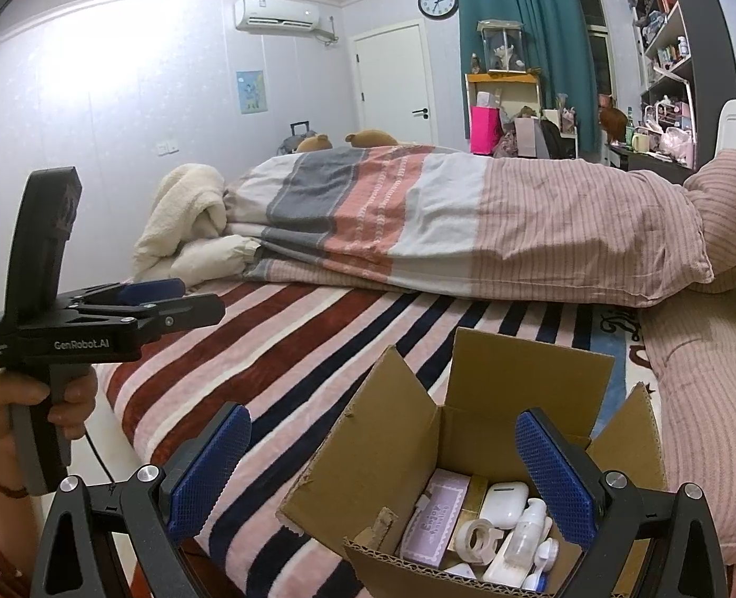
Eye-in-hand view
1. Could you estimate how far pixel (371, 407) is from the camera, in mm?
Approximately 193 millimetres.
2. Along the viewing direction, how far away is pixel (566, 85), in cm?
176.8 centimetres, roughly.
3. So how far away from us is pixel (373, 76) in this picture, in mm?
Pixel (373, 76) sits about 2808 millimetres away.
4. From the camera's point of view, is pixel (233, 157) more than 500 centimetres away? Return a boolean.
False
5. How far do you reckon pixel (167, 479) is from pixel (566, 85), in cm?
Roughly 290.0 centimetres.
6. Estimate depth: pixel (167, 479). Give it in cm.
6.3 centimetres, roughly.
